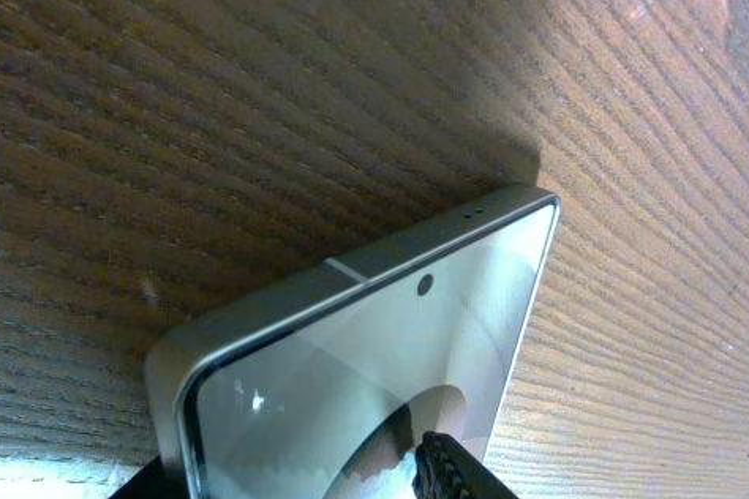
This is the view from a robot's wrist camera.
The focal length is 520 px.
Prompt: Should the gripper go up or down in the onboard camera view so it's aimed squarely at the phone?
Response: up

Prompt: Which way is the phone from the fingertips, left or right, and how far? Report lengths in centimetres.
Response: right 0.7 cm

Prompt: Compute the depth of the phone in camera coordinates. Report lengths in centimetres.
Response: 8.0 cm

